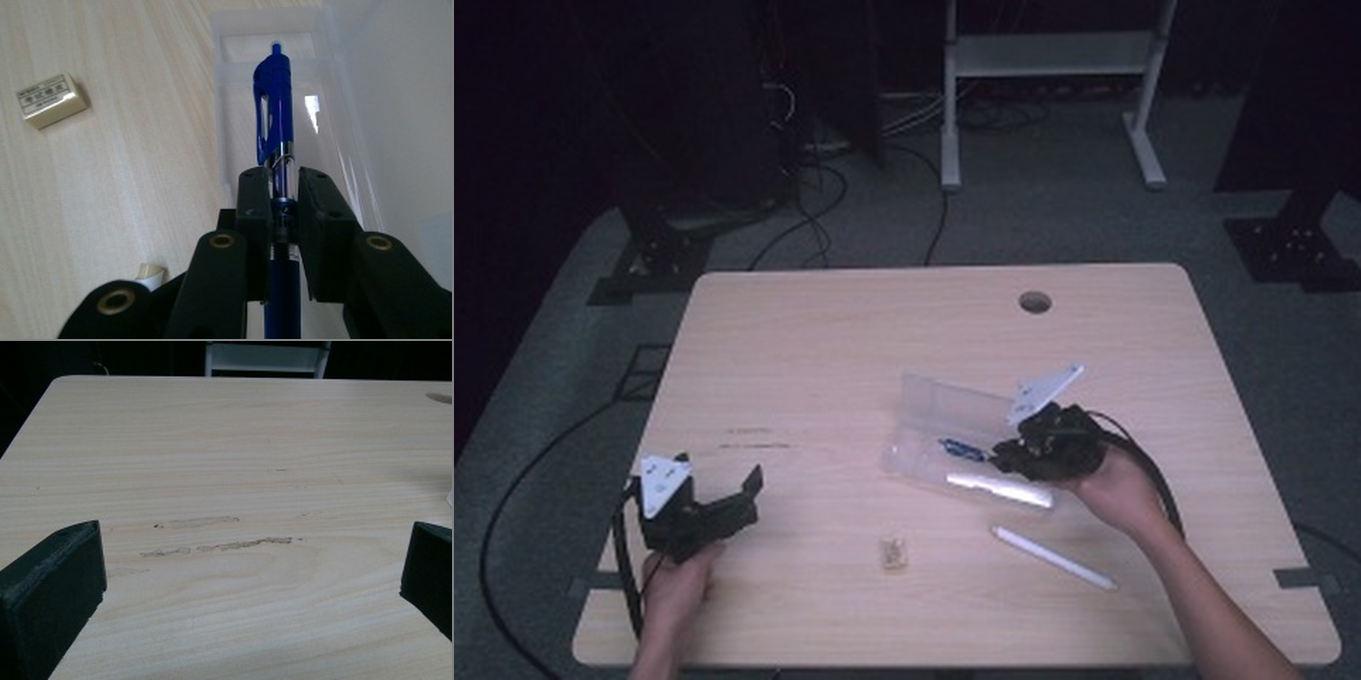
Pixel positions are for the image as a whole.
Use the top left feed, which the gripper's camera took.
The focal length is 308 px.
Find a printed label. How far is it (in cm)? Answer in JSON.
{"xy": [51, 101], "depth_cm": 17.6}
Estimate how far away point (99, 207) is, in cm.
16.7
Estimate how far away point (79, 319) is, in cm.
5.1
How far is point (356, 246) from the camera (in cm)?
6.7
